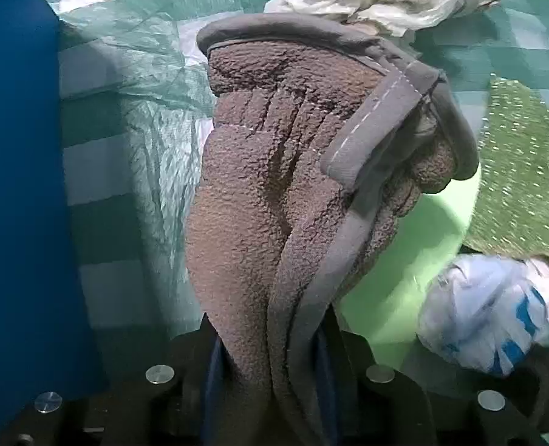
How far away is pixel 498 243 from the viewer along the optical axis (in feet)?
0.482

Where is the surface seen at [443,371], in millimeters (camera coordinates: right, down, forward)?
(86, 76, 165)

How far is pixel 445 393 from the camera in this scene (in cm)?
16.4

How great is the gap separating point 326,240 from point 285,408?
51mm

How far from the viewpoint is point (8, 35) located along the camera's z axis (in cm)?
11.2

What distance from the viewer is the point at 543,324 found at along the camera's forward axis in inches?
4.95

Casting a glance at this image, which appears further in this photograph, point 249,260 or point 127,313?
point 127,313

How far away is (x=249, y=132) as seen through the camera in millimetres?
97

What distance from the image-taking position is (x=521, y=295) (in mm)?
128

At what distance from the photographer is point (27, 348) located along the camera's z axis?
9.9cm

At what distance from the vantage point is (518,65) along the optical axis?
18.4 cm

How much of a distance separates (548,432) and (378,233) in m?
0.144

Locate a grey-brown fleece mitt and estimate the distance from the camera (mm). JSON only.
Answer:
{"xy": [297, 187], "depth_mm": 97}

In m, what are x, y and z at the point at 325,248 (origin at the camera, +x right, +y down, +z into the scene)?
(0.013, 0.006, 0.091)

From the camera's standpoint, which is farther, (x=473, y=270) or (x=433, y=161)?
(x=473, y=270)

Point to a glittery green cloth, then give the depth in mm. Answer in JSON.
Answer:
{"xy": [535, 174], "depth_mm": 153}

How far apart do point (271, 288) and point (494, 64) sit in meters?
0.195

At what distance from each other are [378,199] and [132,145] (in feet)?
0.404

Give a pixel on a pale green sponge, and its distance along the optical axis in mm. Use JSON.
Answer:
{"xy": [412, 258], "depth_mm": 167}

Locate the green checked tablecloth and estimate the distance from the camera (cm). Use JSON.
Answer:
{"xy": [147, 174], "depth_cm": 16.5}

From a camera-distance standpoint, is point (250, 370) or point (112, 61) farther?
point (112, 61)

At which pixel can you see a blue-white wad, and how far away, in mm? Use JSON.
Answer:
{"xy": [486, 315], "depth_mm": 129}
